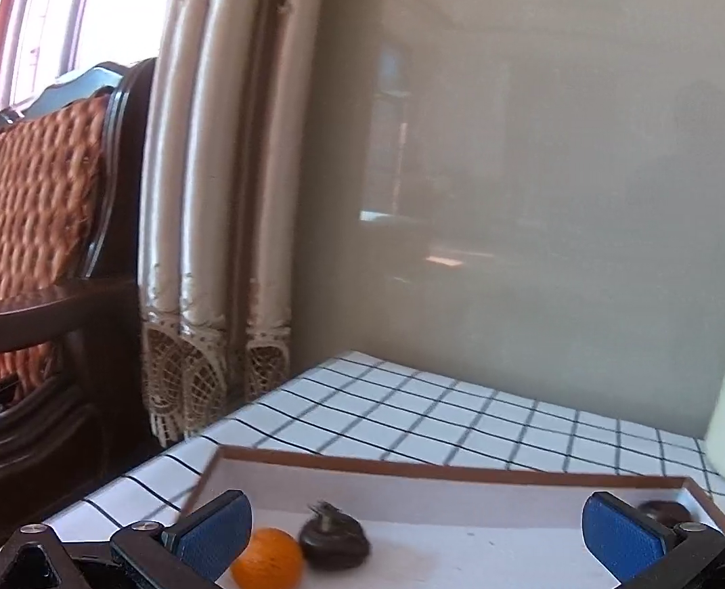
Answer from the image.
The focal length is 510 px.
<question>What is the range offset of point [135, 264] behind point [303, 437]? (in cm)</question>
<answer>25.7 cm</answer>
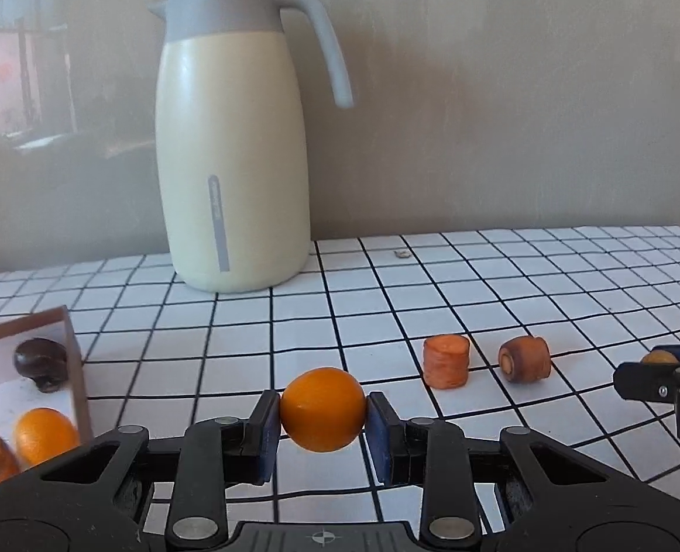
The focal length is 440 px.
<question>What is the range offset of point [435, 127] behind point [229, 53]? (in cm)</question>
<answer>17.4 cm</answer>
